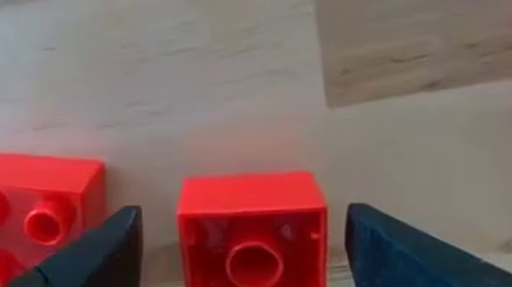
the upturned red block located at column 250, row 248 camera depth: 10 centimetres
